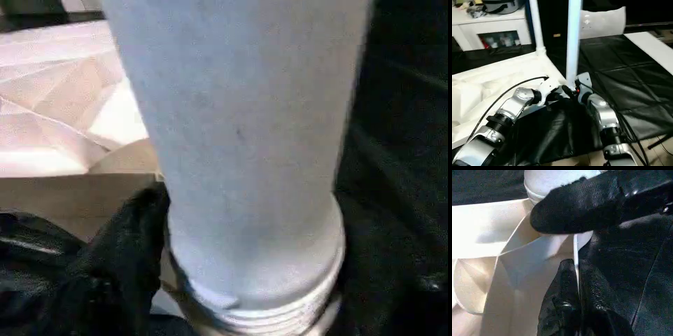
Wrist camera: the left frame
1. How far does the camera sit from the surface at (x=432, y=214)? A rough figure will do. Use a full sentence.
The depth at the surface at (x=432, y=214) is 18 cm.
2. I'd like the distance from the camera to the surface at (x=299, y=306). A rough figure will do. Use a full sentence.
The z-distance from the camera to the surface at (x=299, y=306) is 7 cm.
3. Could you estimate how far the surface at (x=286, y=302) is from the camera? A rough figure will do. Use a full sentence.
The surface at (x=286, y=302) appears at a camera distance of 7 cm.
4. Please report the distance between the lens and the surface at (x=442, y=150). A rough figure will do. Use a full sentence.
The distance from the camera to the surface at (x=442, y=150) is 21 cm.
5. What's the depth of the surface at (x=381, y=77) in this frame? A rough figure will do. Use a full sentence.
The camera sees the surface at (x=381, y=77) at a depth of 30 cm.
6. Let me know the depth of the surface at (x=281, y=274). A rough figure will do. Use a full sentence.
Measured from the camera, the surface at (x=281, y=274) is 7 cm away.
